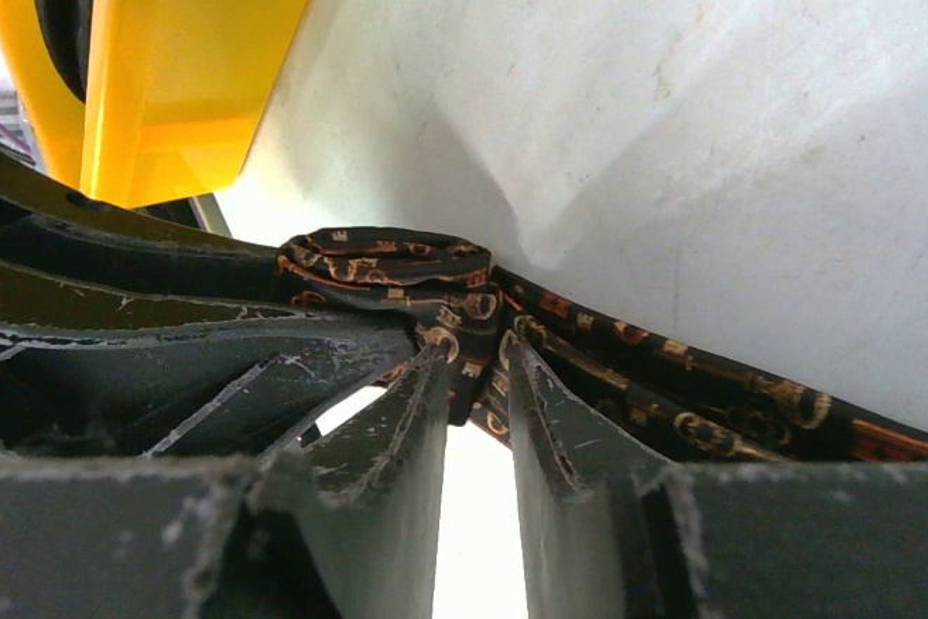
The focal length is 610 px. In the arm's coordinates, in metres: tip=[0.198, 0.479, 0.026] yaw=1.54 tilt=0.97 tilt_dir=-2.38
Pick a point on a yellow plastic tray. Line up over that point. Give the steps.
Yellow plastic tray: pixel (201, 3)
Spot straight below the gripper: (475, 353)
Offset right in the picture ~ -0.081 m
Offset up in the picture ~ 0.087 m
Picture right, in the arm's axes = (cos(yaw), sin(yaw)) = (cos(1.54), sin(1.54)) = (0.031, 1.000)
Picture up, in the arm's axes = (-sin(yaw), cos(yaw)) = (-1.000, 0.031)
Move = offset right * picture right + offset up * picture up = -0.081 * (0.031, 1.000) + 0.087 * (-1.000, 0.031) = (-0.090, -0.078) m
New position = tip + move = (0.198, 0.479) + (-0.090, -0.078) = (0.108, 0.401) m
Length of the move = sqrt((-0.090)**2 + (-0.078)**2) = 0.119 m
Already lined up (within 0.02 m)? 0.119 >= 0.02, so no
